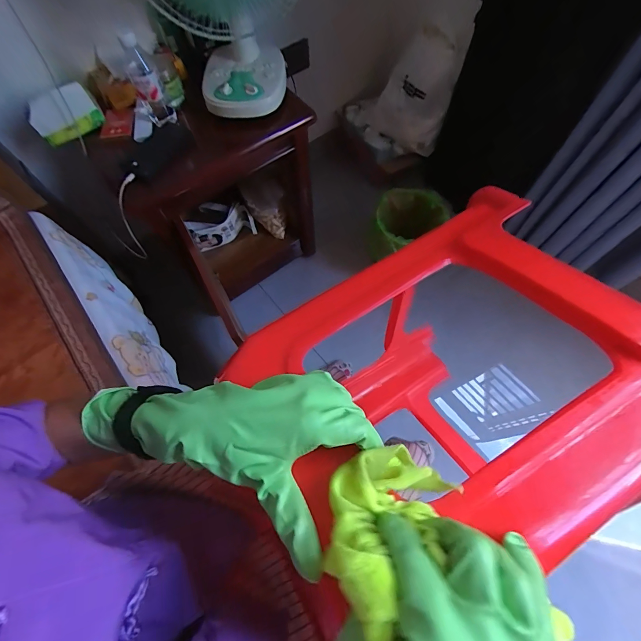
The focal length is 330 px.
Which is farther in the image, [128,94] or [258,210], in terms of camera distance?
[258,210]

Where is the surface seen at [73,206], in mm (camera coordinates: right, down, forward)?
(-651, -301, 879)

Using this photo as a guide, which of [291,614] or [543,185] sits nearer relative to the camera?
[291,614]

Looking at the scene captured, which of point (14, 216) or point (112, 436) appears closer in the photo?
point (112, 436)

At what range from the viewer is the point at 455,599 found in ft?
0.52

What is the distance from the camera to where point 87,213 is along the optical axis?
888mm

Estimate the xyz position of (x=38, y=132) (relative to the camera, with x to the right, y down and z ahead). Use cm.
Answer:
(-63.9, -42.5, 75.7)

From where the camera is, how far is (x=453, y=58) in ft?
3.48

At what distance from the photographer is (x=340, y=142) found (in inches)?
56.58

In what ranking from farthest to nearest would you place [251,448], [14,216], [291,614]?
[14,216] → [291,614] → [251,448]

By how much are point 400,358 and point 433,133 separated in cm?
94.4

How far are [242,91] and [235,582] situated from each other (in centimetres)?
87.4

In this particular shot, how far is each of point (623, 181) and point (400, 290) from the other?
885mm

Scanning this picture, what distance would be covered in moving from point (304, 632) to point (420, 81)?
142.7 cm

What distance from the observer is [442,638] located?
14.3 cm

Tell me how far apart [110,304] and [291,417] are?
652 mm

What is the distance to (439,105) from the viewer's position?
1.13m

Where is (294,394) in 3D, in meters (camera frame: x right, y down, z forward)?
(-0.019, 0.053, 0.239)

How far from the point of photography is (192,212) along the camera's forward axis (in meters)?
1.17

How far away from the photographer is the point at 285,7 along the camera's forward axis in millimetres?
630

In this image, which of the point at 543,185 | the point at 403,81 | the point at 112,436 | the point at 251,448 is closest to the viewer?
the point at 251,448

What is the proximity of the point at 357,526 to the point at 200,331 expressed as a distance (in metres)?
1.16

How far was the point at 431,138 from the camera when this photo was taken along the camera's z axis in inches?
48.16
